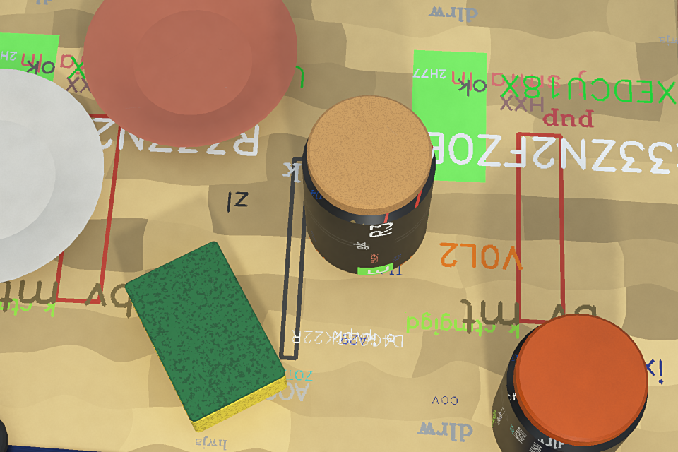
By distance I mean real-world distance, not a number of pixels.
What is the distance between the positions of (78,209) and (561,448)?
0.390 m

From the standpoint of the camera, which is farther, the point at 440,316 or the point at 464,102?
the point at 464,102

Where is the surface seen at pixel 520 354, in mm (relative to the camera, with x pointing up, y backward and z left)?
(-79, -828, -112)

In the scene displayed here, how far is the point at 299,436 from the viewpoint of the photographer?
929 millimetres

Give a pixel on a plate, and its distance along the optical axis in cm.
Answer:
(189, 66), 103.2 cm

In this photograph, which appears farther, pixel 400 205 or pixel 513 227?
pixel 513 227

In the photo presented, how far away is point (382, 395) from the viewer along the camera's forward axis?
93.9cm

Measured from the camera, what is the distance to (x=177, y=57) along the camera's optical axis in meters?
1.035

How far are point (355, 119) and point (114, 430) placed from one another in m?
0.274

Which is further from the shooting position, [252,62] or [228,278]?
[252,62]

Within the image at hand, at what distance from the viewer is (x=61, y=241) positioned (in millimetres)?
967

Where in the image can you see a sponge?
(207, 336)

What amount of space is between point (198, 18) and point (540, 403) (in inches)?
16.74

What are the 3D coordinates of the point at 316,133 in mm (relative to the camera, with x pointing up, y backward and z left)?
(60, -879, 15)

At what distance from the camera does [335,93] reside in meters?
1.028

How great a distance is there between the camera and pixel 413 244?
94.9cm

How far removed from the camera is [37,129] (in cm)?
101.1

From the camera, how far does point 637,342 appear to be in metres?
0.953

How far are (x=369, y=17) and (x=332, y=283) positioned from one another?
22.3cm
